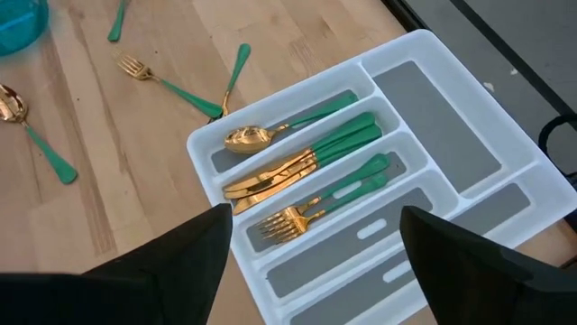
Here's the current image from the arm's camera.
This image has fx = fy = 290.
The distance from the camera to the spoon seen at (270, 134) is 41.2 centimeters.
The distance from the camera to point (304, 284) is 34.9 centimeters.
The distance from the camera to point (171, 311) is 6.3 centimeters.
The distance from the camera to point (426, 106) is 43.2 centimeters.
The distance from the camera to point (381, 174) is 39.5 centimeters.
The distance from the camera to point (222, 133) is 39.0 centimeters.
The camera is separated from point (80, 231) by 37.5 centimeters.
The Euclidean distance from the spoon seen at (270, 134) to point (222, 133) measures 6.6 centimeters.
